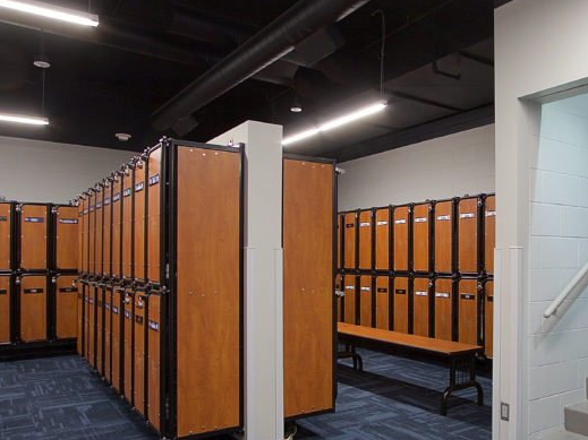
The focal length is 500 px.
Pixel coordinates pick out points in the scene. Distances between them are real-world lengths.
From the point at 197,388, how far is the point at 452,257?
3548 millimetres

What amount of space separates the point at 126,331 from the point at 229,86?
2937 mm

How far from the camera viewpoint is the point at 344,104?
608 cm

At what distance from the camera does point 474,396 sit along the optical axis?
181 inches

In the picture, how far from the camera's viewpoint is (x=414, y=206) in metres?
6.38

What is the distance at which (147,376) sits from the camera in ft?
12.2

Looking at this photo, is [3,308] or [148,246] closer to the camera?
[148,246]

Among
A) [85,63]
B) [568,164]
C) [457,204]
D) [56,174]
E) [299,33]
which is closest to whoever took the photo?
[568,164]

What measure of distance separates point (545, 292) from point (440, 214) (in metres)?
2.94

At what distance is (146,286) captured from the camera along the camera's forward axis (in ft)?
12.5

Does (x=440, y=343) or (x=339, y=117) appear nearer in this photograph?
(x=440, y=343)

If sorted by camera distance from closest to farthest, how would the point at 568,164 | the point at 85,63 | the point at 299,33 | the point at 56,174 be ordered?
the point at 568,164
the point at 299,33
the point at 85,63
the point at 56,174

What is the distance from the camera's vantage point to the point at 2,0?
3861 millimetres

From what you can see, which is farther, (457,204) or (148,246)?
(457,204)

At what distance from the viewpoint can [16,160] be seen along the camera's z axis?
8947 millimetres

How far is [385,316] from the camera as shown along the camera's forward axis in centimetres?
674

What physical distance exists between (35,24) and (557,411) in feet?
17.7

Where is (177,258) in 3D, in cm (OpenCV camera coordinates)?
(-71, 26, 338)

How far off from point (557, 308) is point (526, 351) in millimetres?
419

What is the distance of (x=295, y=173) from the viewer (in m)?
3.78

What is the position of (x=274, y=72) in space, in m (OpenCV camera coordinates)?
(-0.16, -1.67, 6.01)

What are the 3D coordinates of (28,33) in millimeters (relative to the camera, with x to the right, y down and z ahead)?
(-2833, -2034, 6330)

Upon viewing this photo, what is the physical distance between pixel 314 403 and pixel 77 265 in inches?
203
